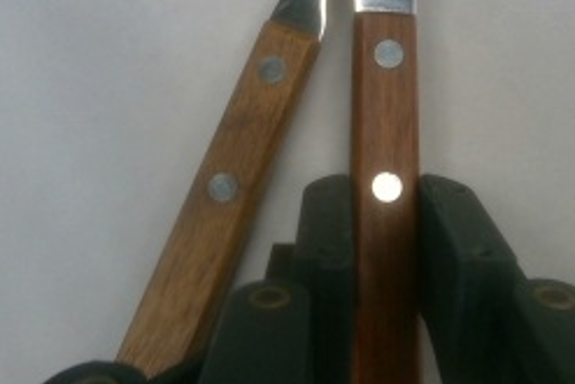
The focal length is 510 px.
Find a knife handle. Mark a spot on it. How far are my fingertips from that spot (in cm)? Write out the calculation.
Where the fingertips would meet: at (379, 211), depth ≈ 11.2 cm
Knife handle: at (173, 320), depth ≈ 8.6 cm
Ahead = object depth - fingertip depth = 8.6 - 11.2 = -2.6 cm
Right of the fingertips ≈ -3.7 cm
Down from the fingertips ≈ 1.7 cm
Total distance = √(ahead² + right² + down²) = √((-2.6)² + (-3.7)² + 1.7²) = 4.8 cm
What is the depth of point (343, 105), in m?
0.118
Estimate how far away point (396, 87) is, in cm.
9.2
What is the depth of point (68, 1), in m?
0.126
